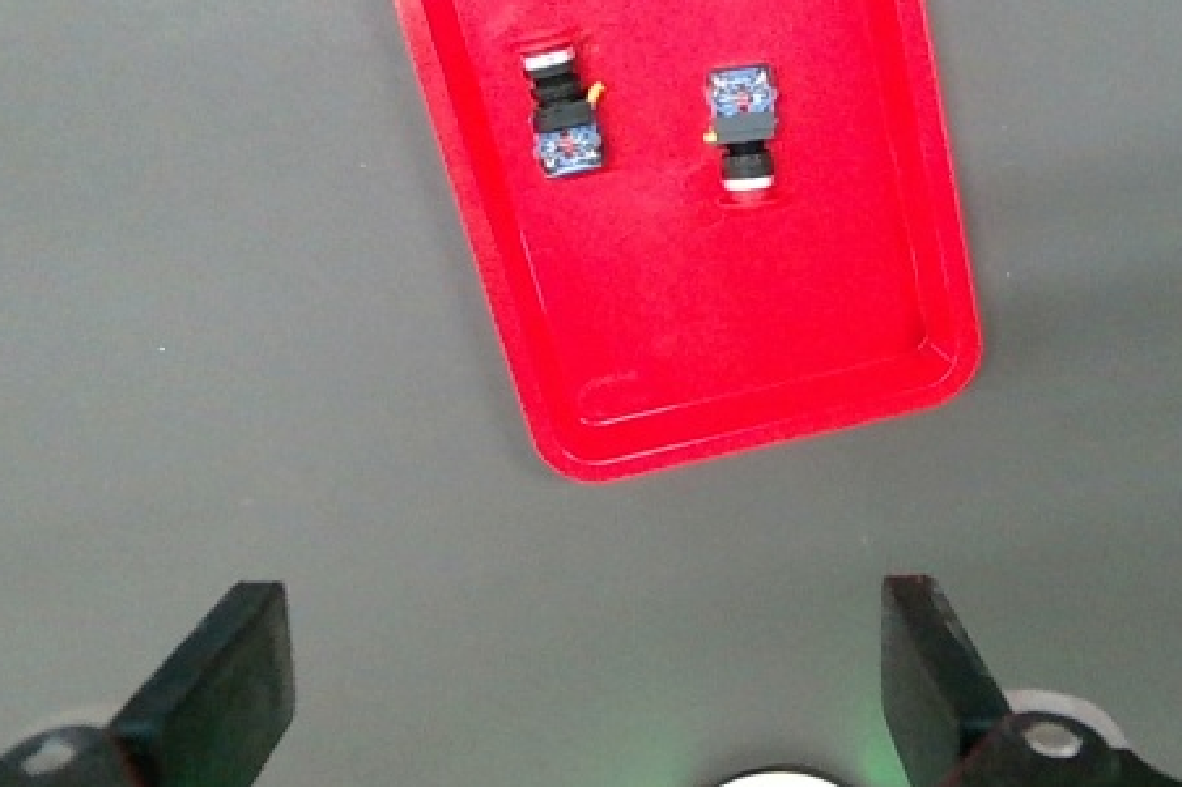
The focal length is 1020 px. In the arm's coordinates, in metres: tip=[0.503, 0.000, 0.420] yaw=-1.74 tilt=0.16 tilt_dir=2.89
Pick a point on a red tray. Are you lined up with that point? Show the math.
Red tray: pixel (725, 304)
Going straight down, the gripper lands at: (644, 185)
Gap right in the image ≈ 0.046 m
Gap up in the image ≈ -0.072 m
Image right, in the arm's axes = (cos(yaw), sin(yaw)) = (cos(-1.74), sin(-1.74)) = (-0.168, -0.986)
Image up, in the arm's axes = (-sin(yaw), cos(yaw)) = (0.986, -0.168)
Move = gap right × image right + gap up × image up = 0.046 × (-0.168, -0.986) + (-0.072) × (0.986, -0.168) = (-0.079, -0.033) m
New position = tip + move = (0.503, 0.000) + (-0.079, -0.033) = (0.424, -0.033) m
Distance to move = √((-0.079)² + (-0.033)²) = 0.086 m
Lined up (within 0.02 m)? 0.086 ≥ 0.02, so no
